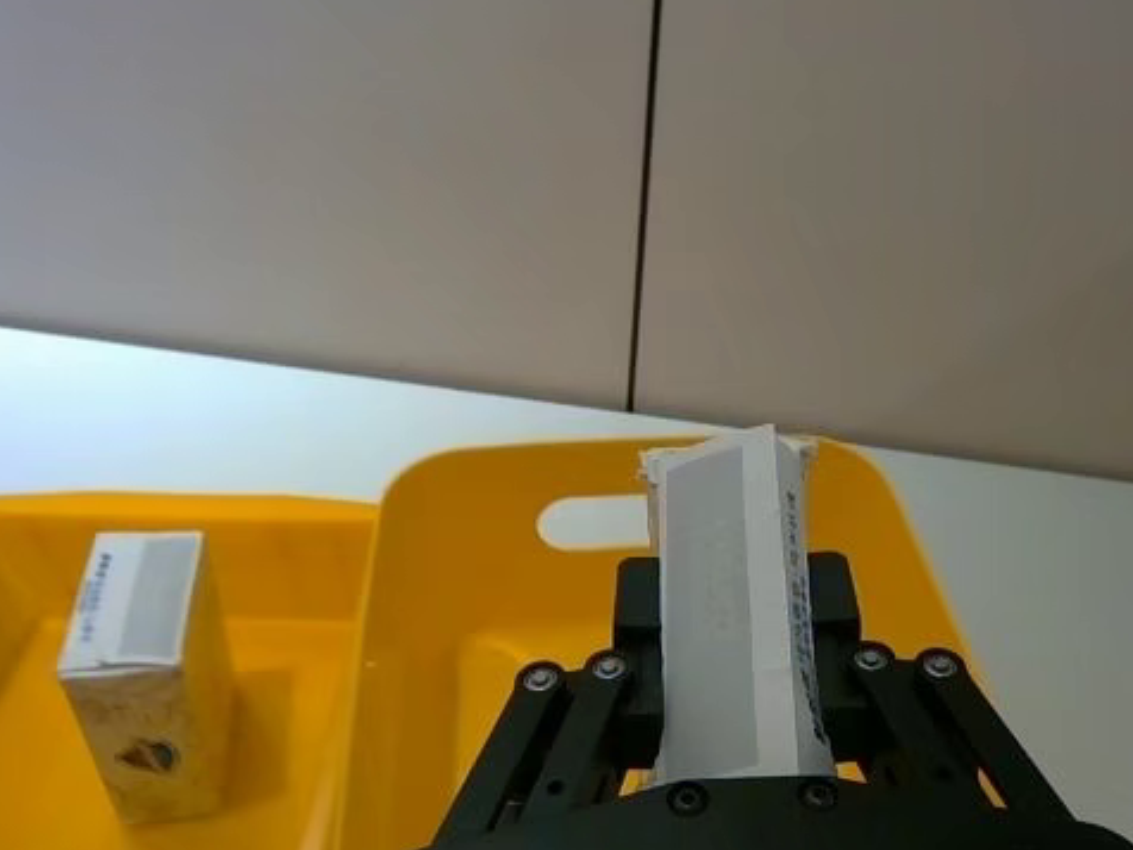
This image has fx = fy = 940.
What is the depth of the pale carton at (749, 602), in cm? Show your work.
Real size ≈ 2.5 cm
Opposite edges: (659, 607), (807, 600)
Apparent size = √((807 - 659)² + (607 - 600)²) = 148 px
Distance from the camera = focal length × real size / apparent size = 940 × 2.5 / 148 = 15.9 cm
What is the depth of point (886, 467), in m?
0.565
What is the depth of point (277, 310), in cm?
53.2
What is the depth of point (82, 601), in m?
0.302
